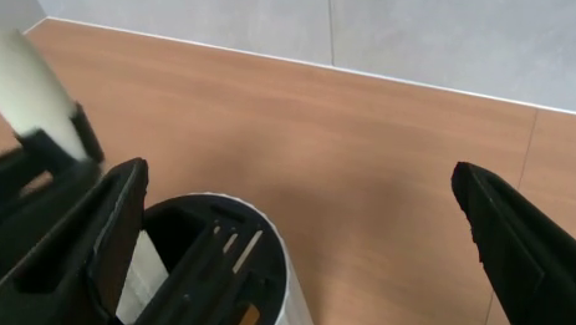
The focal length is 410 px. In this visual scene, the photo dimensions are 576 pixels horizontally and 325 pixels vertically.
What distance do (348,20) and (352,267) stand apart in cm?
35.3

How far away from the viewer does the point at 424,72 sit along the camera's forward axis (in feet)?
1.968

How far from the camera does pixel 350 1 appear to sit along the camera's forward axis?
58.1 cm

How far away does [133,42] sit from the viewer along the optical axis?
2.900 feet

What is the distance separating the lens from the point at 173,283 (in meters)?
0.263

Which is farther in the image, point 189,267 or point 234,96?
point 234,96

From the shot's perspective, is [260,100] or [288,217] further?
[260,100]

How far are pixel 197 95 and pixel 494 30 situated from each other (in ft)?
1.591

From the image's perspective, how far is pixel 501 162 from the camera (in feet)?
1.741

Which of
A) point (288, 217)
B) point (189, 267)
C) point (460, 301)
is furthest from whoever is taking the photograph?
point (288, 217)

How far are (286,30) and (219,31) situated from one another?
149mm

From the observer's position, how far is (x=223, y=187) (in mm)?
590

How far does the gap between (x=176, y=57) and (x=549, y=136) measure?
25.79 inches

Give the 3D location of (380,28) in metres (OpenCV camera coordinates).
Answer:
(0.129, -0.189, 0.586)

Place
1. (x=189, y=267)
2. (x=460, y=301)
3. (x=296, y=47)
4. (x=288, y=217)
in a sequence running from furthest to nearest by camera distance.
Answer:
(x=296, y=47)
(x=288, y=217)
(x=460, y=301)
(x=189, y=267)

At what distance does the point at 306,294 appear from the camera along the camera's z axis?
1.502 feet

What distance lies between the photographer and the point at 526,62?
520mm

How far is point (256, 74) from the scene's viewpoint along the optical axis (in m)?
0.735

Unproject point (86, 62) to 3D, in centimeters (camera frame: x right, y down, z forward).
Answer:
(-43.9, -21.6, 87.0)

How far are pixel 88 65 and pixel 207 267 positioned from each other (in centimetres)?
75.6

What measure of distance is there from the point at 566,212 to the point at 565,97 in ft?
0.492

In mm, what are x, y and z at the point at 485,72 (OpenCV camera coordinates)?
(265, -120, 557)
